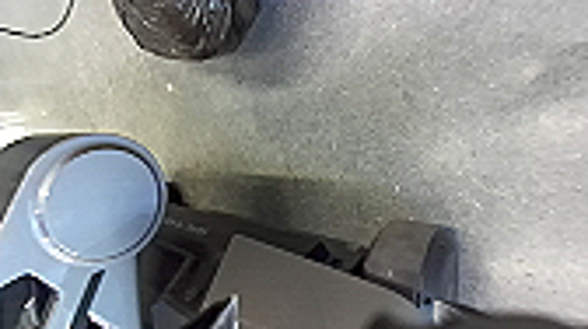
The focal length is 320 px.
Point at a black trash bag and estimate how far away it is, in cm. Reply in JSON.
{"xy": [183, 29], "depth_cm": 40.4}
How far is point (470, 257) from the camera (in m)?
0.367
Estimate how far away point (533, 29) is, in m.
0.284
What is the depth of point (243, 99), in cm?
53.0
